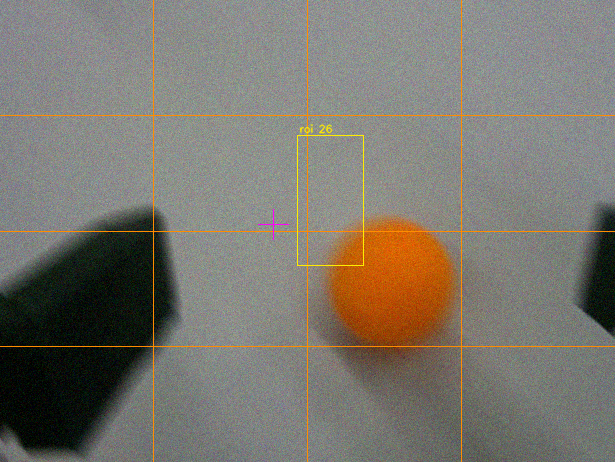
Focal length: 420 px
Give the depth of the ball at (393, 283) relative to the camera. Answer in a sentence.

The distance from the camera to the ball at (393, 283) is 12.0 centimeters.

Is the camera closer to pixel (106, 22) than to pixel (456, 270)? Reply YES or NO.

NO

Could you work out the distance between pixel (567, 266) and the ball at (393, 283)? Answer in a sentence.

distance from pixel (567, 266) to the ball at (393, 283) is roughly 7.5 centimeters

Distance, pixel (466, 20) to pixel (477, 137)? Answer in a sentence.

The straight-line distance between pixel (466, 20) and pixel (477, 137) is 9.1 centimeters.

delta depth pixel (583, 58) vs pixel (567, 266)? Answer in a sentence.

From the camera, pixel (583, 58) is more distant than pixel (567, 266) by 5.4 centimeters.

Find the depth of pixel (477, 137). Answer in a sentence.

The distance between the camera and pixel (477, 137) comes out to 18.3 centimeters.

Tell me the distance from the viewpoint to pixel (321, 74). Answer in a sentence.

The distance between the camera and pixel (321, 74) comes out to 22.3 centimeters.

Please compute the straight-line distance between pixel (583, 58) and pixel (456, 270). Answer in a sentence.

The straight-line distance between pixel (583, 58) and pixel (456, 270) is 14.1 centimeters.

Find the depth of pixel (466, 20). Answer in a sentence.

Seen from the camera, pixel (466, 20) lies at a depth of 22.9 centimeters.

